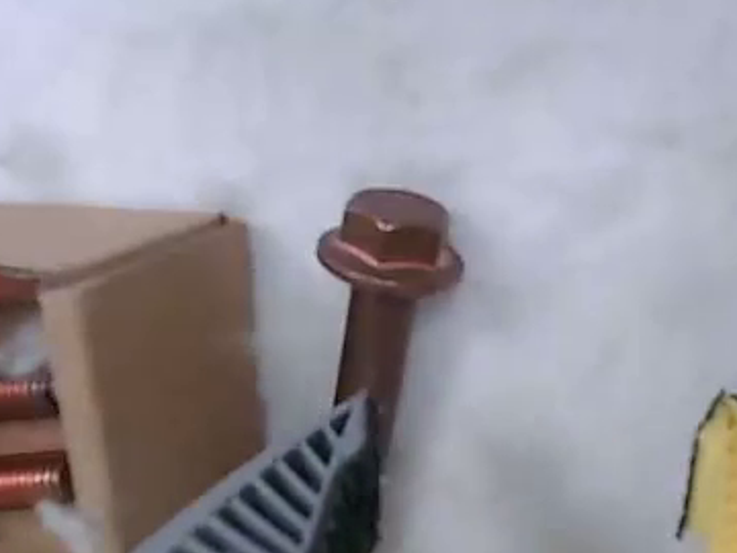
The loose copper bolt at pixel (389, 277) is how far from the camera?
Roughly 0.153 metres.
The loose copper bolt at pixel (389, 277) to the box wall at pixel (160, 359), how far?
Roughly 0.039 metres.
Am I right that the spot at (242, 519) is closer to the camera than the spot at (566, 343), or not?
Yep.
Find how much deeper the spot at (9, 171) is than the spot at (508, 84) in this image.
Roughly 0.042 metres.
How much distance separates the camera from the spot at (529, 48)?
Roughly 0.151 metres.
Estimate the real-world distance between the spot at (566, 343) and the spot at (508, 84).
Roughly 0.046 metres.
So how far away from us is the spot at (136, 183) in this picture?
Roughly 0.185 metres.
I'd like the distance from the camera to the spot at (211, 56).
Roughly 0.173 metres.
